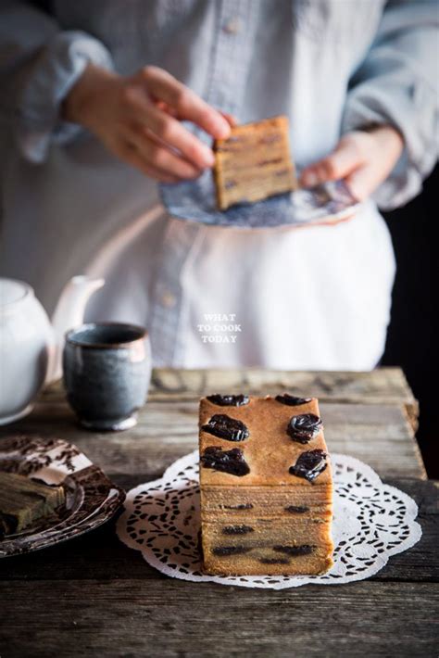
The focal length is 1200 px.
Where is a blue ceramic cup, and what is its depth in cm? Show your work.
Location: (106, 373)
Opposite edges: (106, 429), (107, 322)
Size in pixels = sqrt((107 - 106)^2 + (429 - 322)^2) = 107 px
True size ≈ 7.8 cm
Distance = focal length * true size / size in pixels = 1200 * 7.8 / 107 = 87.5 cm
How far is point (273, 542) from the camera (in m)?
0.71
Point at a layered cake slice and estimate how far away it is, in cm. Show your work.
Location: (264, 487)
Opposite edges: (255, 398), (273, 572)
Size in pixels = sqrt((273 - 255)^2 + (572 - 398)^2) = 175 px
True size ≈ 10.4 cm
Distance = focal length * true size / size in pixels = 1200 * 10.4 / 175 = 71.3 cm
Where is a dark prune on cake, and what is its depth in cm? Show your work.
Location: (225, 461)
Opposite edges: (202, 454), (249, 468)
Size in pixels = sqrt((249 - 202)^2 + (468 - 454)^2) = 49 px
True size ≈ 2.9 cm
Distance = focal length * true size / size in pixels = 1200 * 2.9 / 49 = 71.0 cm
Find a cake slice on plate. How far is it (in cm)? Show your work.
Location: (254, 163)
Opposite edges: (218, 206), (287, 118)
Size in pixels = sqrt((287 - 218)^2 + (206 - 118)^2) = 112 px
True size ≈ 10.1 cm
Distance = focal length * true size / size in pixels = 1200 * 10.1 / 112 = 108.2 cm
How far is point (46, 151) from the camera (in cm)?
120.1
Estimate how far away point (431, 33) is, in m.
1.20
